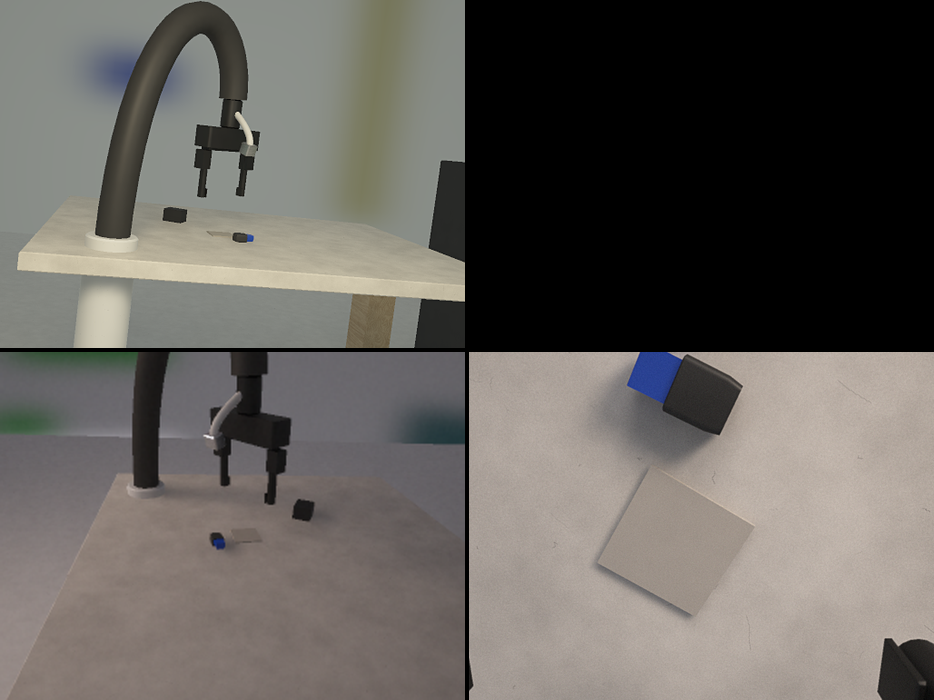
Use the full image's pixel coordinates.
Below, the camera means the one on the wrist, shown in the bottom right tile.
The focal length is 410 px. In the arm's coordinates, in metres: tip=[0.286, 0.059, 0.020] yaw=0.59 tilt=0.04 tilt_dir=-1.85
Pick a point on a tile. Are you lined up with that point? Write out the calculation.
Tile: pixel (674, 541)
Where the gripper would land: (697, 553)
Gap right in the picture: about -0.011 m
Gap up in the picture: about 0.006 m
Picture right, in the arm's axes = (cos(yaw), sin(yaw)) = (cos(0.59), sin(0.59)) = (0.831, 0.556)
Picture up, in the arm's axes = (-sin(yaw), cos(yaw)) = (-0.556, 0.831)
Move = gap right * picture right + gap up * picture up = -0.011 * (0.831, 0.556) + 0.006 * (-0.556, 0.831) = (-0.012, -0.001) m
New position = tip + move = (0.286, 0.059) + (-0.012, -0.001) = (0.274, 0.058) m
Length of the move = sqrt((-0.012)^2 + (-0.001)^2) = 0.012 m
Lined up (within 0.02 m)? 0.012 < 0.02, so yes
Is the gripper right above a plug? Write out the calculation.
Plug: pixel (686, 388)
Where the gripper would land: (697, 553)
Gap right in the picture: about -0.003 m
Gap up in the picture: about 0.072 m
Picture right, in the arm's axes = (cos(yaw), sin(yaw)) = (cos(0.59), sin(0.59)) = (0.831, 0.556)
Picture up, in the arm's axes = (-sin(yaw), cos(yaw)) = (-0.556, 0.831)
Move = gap right * picture right + gap up * picture up = -0.003 * (0.831, 0.556) + 0.072 * (-0.556, 0.831) = (-0.043, 0.058) m
New position = tip + move = (0.286, 0.059) + (-0.043, 0.058) = (0.243, 0.117) m
Length of the move = sqrt((-0.043)^2 + 0.058^2) = 0.072 m
Lined up (within 0.02 m)? 0.072 >= 0.02, so no
